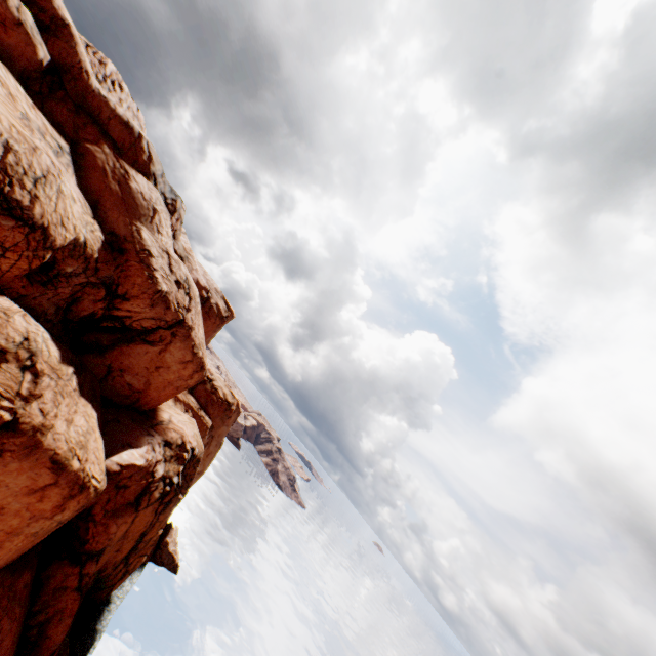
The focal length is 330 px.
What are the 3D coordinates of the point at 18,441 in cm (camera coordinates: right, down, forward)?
(-1611, 590, 1709)

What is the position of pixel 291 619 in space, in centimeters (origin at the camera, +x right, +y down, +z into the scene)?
(-704, 5643, 6347)

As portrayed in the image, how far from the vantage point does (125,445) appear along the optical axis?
88.6 feet

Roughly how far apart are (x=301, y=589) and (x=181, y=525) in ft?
140

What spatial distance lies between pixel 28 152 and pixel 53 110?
10.5 meters

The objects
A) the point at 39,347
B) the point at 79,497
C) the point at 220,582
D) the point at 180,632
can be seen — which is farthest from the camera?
the point at 220,582

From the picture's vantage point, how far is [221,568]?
55375mm

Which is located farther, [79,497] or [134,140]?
[134,140]

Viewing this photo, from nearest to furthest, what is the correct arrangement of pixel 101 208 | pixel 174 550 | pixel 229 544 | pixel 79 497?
pixel 79 497 < pixel 101 208 < pixel 174 550 < pixel 229 544

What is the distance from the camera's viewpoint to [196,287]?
1401 inches

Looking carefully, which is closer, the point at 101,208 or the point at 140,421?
the point at 101,208

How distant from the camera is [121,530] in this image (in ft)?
87.4

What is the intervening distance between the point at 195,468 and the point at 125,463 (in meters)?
11.7

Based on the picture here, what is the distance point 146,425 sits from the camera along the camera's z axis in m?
31.4

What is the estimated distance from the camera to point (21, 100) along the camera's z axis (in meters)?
20.0

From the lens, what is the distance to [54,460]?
61.4 ft

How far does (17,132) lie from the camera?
16203 mm

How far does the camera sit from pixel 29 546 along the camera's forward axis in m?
20.1

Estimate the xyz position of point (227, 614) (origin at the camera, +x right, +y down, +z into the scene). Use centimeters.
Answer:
(-1467, 4162, 4766)

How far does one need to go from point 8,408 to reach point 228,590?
5189cm

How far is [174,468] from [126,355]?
11854 millimetres

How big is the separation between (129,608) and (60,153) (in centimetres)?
4321
